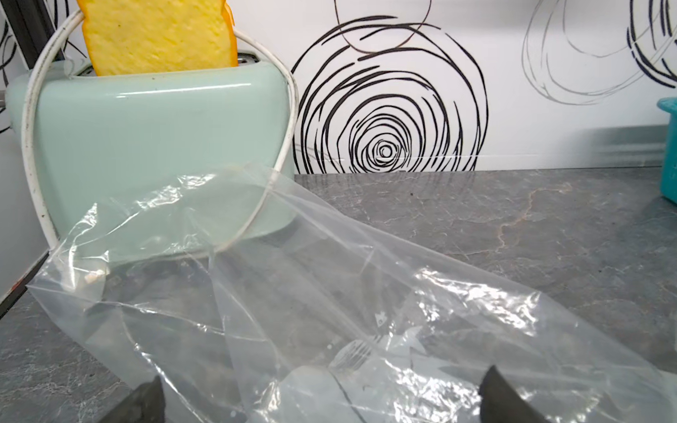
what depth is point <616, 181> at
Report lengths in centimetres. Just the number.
48.5

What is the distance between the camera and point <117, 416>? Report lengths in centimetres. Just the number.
7.5

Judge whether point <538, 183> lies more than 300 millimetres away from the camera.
Yes.

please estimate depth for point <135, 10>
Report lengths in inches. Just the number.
9.1

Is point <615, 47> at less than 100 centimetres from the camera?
Yes.

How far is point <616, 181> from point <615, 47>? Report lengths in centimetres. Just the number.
17.0

